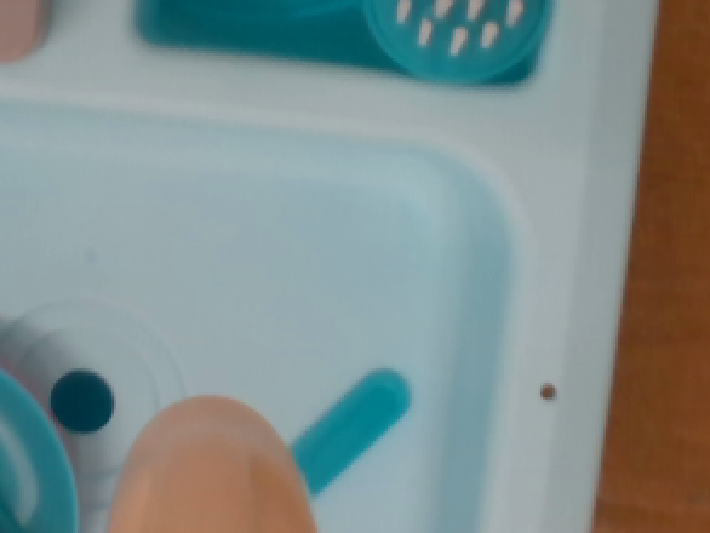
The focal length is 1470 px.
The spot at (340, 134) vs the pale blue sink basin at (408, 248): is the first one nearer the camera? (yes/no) Yes.
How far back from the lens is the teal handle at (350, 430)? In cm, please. 40.3 cm.
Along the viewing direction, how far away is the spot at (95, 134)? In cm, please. Somewhere near 39.3 cm.
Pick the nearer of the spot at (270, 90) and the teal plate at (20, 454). Looks like the spot at (270, 90).
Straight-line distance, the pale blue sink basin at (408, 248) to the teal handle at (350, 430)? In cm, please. Approximately 5.2 cm.
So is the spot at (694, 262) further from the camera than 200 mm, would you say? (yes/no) Yes.
